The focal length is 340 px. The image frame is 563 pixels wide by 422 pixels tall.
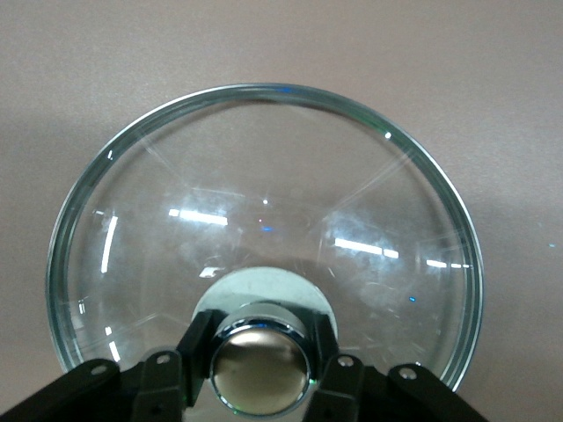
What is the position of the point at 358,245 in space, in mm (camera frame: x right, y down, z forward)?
(41, 17, 187)

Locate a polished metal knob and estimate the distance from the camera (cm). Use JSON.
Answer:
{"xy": [259, 367], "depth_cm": 13.1}

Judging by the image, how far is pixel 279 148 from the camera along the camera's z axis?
19.0 centimetres

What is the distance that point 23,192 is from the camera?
0.643 ft

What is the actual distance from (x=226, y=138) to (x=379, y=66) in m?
0.093

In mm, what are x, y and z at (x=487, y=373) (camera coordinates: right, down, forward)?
(126, 98, 209)

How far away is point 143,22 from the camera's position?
0.183 m

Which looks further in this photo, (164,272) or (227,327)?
(164,272)

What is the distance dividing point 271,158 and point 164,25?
9.2 cm

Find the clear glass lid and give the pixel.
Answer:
(264,229)

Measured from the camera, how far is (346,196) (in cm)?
18.6

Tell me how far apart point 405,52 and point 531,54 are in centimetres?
6.8

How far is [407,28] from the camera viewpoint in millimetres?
182

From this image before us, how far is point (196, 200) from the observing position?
19.4cm

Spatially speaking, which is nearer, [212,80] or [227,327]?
[227,327]

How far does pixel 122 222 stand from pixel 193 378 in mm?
108

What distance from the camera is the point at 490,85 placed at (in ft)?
0.611

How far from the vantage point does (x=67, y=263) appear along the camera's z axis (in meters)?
0.197

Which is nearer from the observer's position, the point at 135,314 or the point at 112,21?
the point at 112,21
